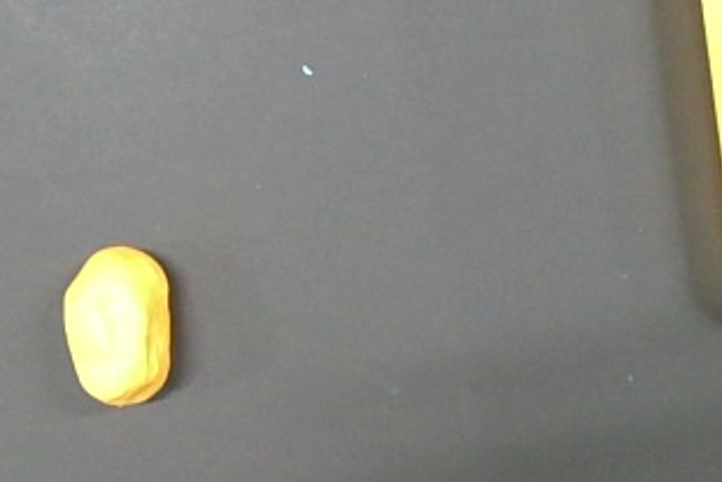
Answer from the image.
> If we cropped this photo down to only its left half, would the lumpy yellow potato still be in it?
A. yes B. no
A.
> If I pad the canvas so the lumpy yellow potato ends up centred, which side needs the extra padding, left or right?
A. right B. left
B.
